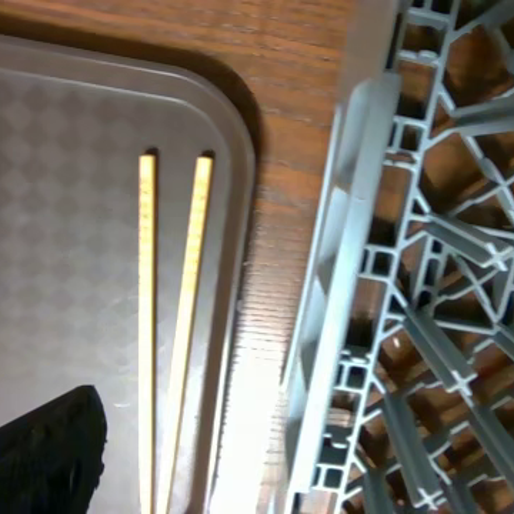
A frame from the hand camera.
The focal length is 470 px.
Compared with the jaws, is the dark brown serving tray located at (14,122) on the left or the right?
left
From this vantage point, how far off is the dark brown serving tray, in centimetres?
23.7 cm
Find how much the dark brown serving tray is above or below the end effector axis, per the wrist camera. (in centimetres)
3.5 cm up
